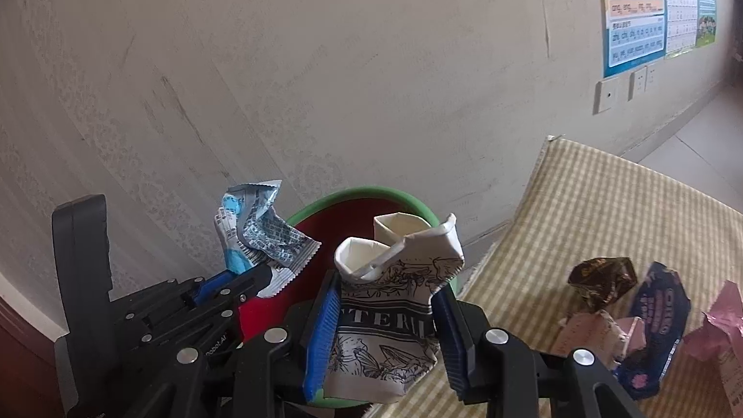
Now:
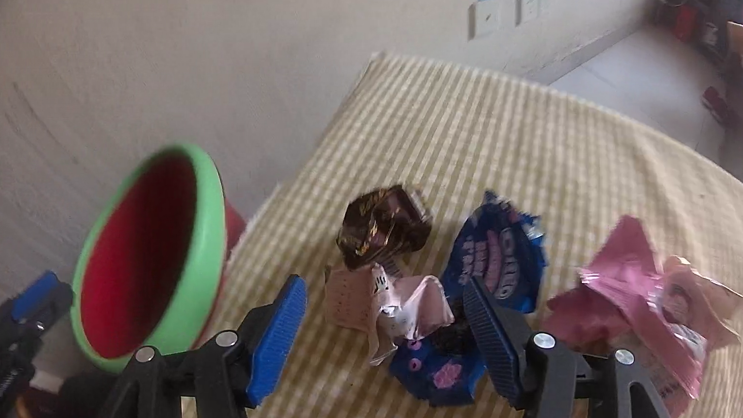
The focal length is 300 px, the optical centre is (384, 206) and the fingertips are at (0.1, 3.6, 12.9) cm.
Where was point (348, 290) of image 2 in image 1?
[579, 328]
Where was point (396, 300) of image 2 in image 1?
[623, 332]
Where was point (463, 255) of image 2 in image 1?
[641, 306]
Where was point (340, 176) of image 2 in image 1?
[549, 243]
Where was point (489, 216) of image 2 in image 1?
[658, 280]
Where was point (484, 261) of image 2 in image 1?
[653, 310]
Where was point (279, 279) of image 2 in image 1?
[507, 323]
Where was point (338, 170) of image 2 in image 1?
[546, 238]
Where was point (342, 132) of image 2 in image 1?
[544, 206]
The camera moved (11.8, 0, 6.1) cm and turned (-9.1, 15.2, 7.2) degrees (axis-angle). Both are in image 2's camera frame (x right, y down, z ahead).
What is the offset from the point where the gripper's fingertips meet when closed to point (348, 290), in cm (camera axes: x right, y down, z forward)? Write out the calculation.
Same point in image 1: (579, 328)
Lens distortion: too large to triangulate
Depth ≈ 14.5 cm
Right of the camera ≈ -1.8 cm
Down from the camera ≈ 4.2 cm
Offset = (right, down, depth) − fingertips = (-1.8, 4.2, 14.5) − (0.1, 3.6, 12.9) = (-1.9, 0.6, 1.6) cm
If I closed now, would that point be between the fingertips? maybe
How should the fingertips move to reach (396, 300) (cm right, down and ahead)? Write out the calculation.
Same point in image 1: (623, 332)
Lens distortion: too large to triangulate
Depth ≈ 12.2 cm
Right of the camera ≈ 0.5 cm
Down from the camera ≈ 4.0 cm
Offset = (right, down, depth) − fingertips = (0.5, 4.0, 12.2) − (0.1, 3.6, 12.9) = (0.4, 0.4, -0.7) cm
If I closed now, would that point be between the fingertips? yes
